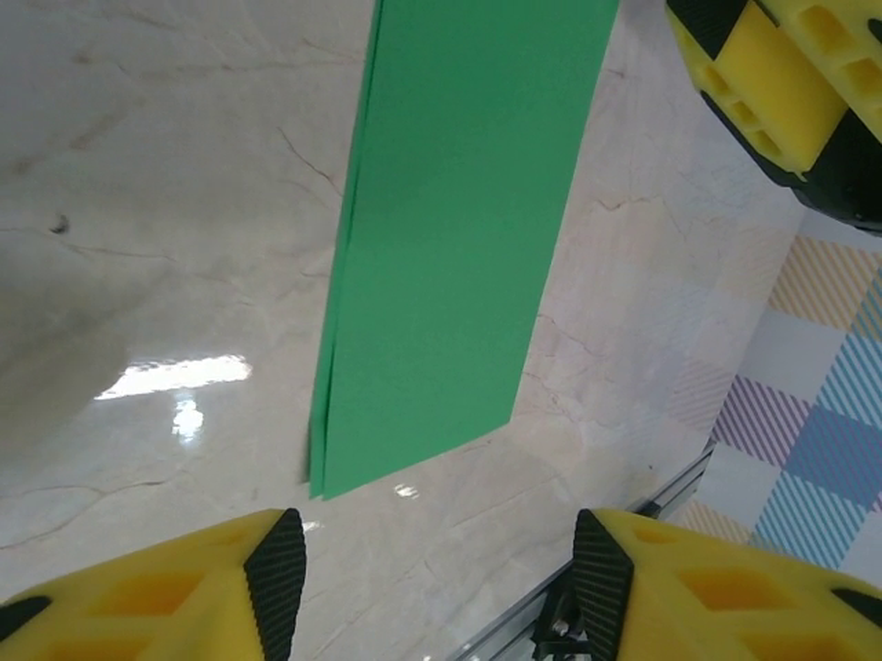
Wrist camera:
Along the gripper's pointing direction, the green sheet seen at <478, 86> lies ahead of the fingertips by 0.088 m.
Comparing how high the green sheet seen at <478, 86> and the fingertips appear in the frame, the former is higher.
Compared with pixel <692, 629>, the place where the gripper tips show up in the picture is higher.
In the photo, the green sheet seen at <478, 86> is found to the right of the gripper.
